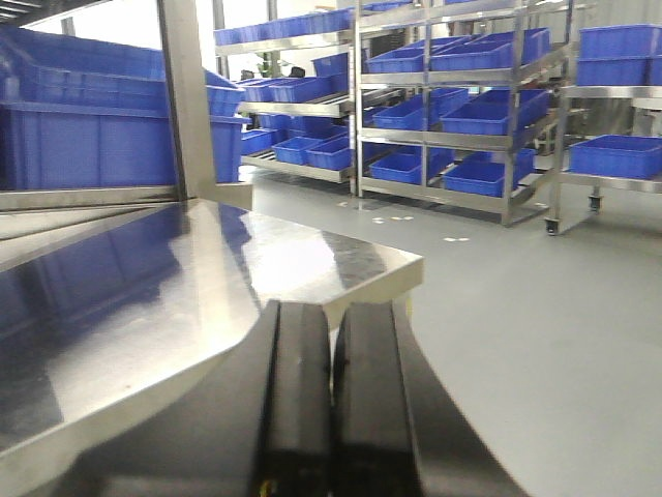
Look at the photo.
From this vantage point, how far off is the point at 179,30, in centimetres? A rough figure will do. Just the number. 90
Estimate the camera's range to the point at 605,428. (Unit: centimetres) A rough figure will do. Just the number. 143
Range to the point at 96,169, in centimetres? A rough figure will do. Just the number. 91
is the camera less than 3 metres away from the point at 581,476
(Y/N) Y.
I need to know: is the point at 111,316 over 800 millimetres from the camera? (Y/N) N.
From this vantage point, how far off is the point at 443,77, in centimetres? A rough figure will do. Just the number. 321
